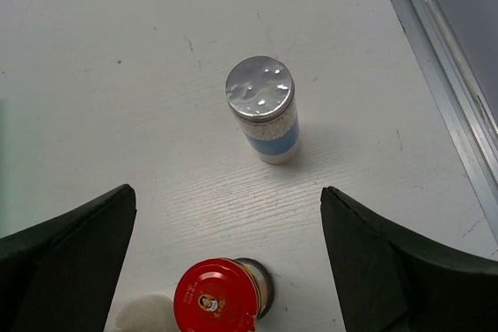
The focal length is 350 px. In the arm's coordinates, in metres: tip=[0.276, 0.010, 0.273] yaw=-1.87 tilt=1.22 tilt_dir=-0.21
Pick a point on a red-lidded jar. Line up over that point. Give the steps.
Red-lidded jar: pixel (223, 294)
Going straight down, the gripper lands at: (285, 240)
Error right in the picture ~ -0.036 m
Error up in the picture ~ -0.050 m
Picture right, in the arm's axes = (cos(yaw), sin(yaw)) = (cos(-1.87), sin(-1.87)) = (-0.295, -0.956)
Picture up, in the arm's axes = (-sin(yaw), cos(yaw)) = (0.956, -0.295)
Move = error right * picture right + error up * picture up = -0.036 * (-0.295, -0.956) + (-0.050) * (0.956, -0.295) = (-0.037, 0.049) m
Goal = tip + move = (0.276, 0.010) + (-0.037, 0.049) = (0.239, 0.059) m
Length of the move = sqrt((-0.037)**2 + 0.049**2) = 0.061 m
Lined up before moving (within 0.02 m)? 0.061 >= 0.02, so no
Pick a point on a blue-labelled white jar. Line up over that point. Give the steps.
Blue-labelled white jar: pixel (260, 85)
Going straight down, the gripper lands at: (285, 240)
Error right in the picture ~ -0.003 m
Error up in the picture ~ 0.113 m
Picture right, in the arm's axes = (cos(yaw), sin(yaw)) = (cos(-1.87), sin(-1.87)) = (-0.295, -0.956)
Picture up, in the arm's axes = (-sin(yaw), cos(yaw)) = (0.956, -0.295)
Move = error right * picture right + error up * picture up = -0.003 * (-0.295, -0.956) + 0.113 * (0.956, -0.295) = (0.109, -0.030) m
Goal = tip + move = (0.276, 0.010) + (0.109, -0.030) = (0.385, -0.020) m
Length of the move = sqrt(0.109**2 + (-0.030)**2) = 0.113 m
Lined up before moving (within 0.02 m)? 0.113 >= 0.02, so no
